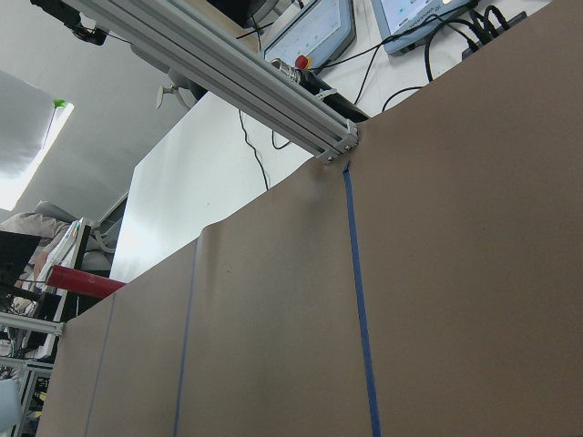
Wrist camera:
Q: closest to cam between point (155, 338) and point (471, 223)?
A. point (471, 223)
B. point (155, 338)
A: A
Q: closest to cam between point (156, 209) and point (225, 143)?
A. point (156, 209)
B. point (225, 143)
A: B
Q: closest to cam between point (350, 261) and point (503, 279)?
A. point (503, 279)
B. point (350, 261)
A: A
